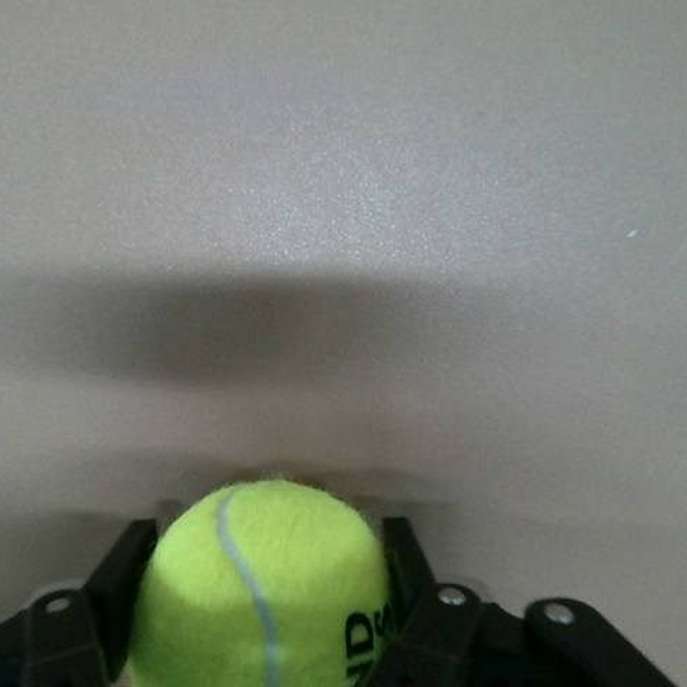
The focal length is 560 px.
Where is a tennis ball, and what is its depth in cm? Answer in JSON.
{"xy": [264, 593], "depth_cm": 11.6}
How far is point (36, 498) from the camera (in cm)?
16.3
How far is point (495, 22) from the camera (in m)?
0.144
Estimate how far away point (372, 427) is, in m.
0.159
